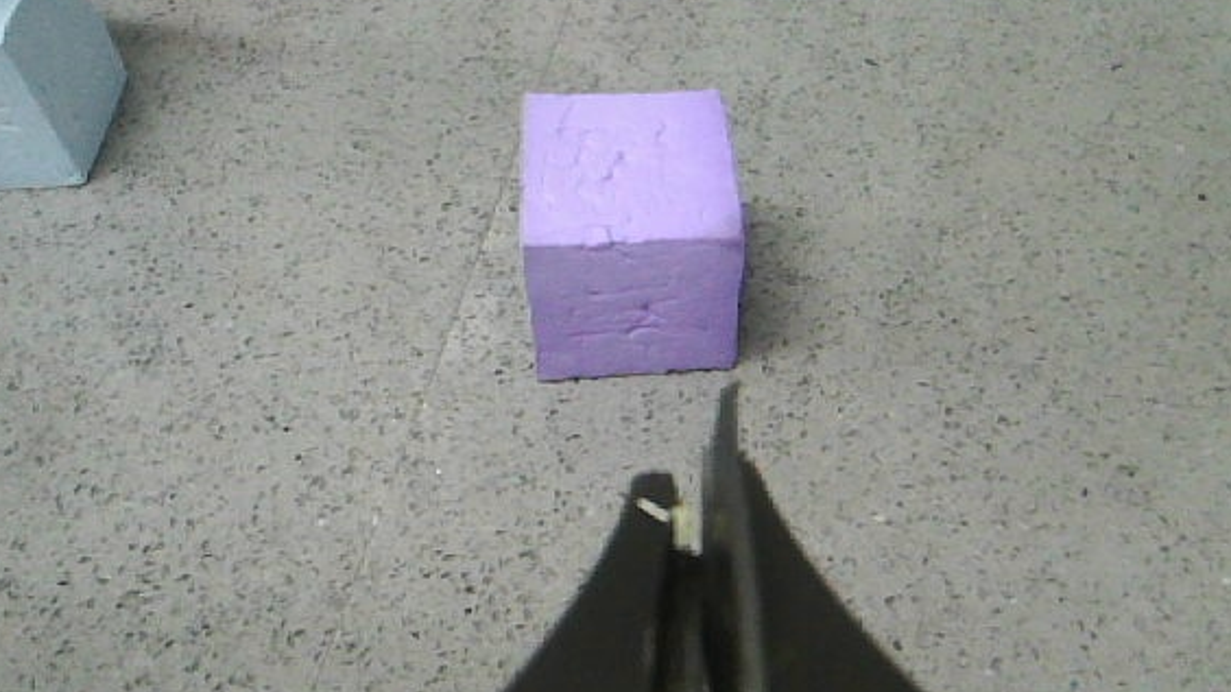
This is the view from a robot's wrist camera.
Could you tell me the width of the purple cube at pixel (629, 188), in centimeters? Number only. 5.7
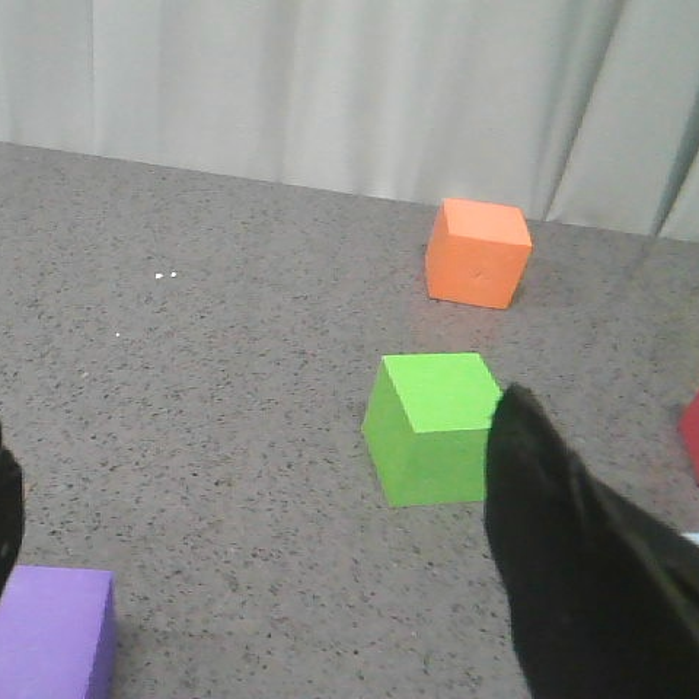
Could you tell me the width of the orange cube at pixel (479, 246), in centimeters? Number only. 7.7
